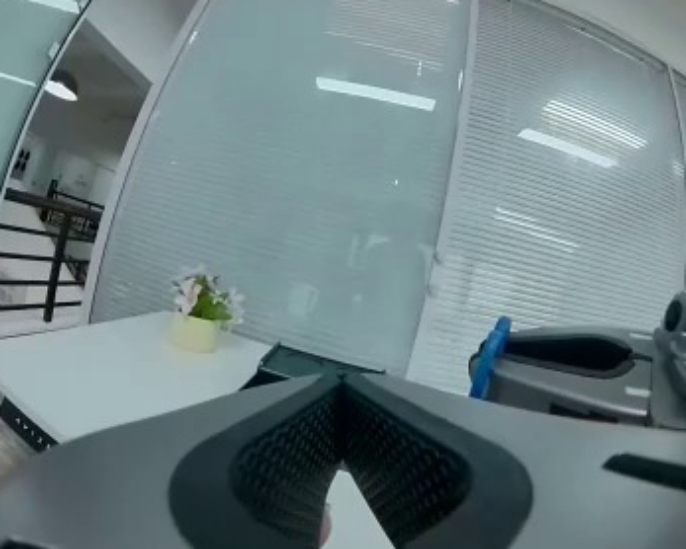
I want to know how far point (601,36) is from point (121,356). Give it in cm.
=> 211.4cm
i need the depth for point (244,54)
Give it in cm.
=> 91.5cm
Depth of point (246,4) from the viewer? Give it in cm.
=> 91.5cm
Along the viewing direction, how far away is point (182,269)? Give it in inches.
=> 28.3in
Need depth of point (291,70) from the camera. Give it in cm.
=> 90.5cm
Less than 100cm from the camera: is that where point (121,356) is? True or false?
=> true
